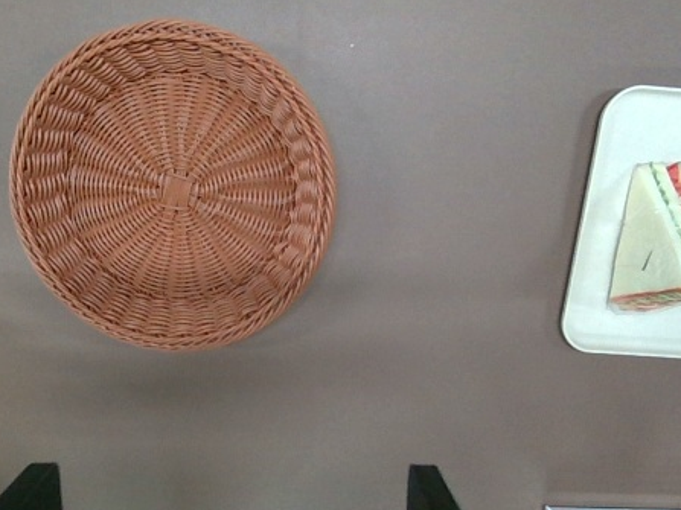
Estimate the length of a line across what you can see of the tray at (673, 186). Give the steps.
Physical size ≈ 26.8 cm
Edges: (662, 356), (680, 89)
Size in the image = √((680 - 662)² + (356 - 89)²) = 268 px
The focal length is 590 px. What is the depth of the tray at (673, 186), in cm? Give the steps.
Distance from the camera = focal length · physical size / size in the image = 590 · 26.8 / 268 = 59.0 cm
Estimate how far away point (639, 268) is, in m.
0.56
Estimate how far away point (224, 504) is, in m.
0.67
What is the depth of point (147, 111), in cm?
55.2
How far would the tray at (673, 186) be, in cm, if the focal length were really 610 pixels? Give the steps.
Distance from the camera = focal length · physical size / size in the image = 610 · 26.8 / 268 = 61.0 cm
